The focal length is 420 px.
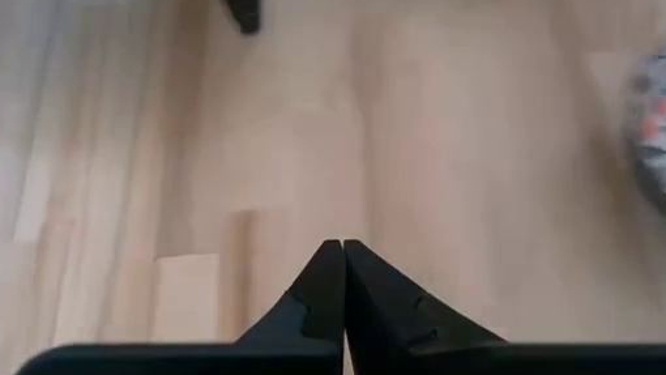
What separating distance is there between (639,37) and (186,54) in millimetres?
303

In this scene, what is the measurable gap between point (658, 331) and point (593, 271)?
3.7 cm

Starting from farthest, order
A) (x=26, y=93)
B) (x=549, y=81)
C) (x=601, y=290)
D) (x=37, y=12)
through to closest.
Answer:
(x=37, y=12)
(x=26, y=93)
(x=549, y=81)
(x=601, y=290)

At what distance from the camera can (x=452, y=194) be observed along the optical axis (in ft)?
0.821

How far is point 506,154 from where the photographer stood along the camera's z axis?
0.830ft

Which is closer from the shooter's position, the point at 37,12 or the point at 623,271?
the point at 623,271

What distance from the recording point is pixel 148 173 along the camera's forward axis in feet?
0.945

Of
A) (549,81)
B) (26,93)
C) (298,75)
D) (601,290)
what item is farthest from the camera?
(26,93)

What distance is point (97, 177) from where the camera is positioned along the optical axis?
11.58 inches

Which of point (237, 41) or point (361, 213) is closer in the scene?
point (361, 213)

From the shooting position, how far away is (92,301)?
26.2 cm

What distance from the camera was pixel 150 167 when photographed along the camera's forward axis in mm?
289

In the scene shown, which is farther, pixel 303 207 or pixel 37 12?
pixel 37 12

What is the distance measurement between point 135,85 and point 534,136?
282mm

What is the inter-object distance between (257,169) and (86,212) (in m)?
0.127

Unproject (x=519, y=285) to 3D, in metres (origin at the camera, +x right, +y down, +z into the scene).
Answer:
(0.098, 0.052, 0.228)

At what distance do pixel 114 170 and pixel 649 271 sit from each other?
329 mm

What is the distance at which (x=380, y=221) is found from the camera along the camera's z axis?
251mm

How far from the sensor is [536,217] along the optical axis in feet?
0.783

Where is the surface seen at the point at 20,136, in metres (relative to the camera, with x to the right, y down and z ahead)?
(-0.250, -0.041, 0.320)

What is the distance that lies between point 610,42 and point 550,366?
0.968 ft

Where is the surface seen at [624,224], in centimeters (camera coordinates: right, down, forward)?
(15.3, 1.9, 23.1)

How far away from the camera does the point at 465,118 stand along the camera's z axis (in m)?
0.265
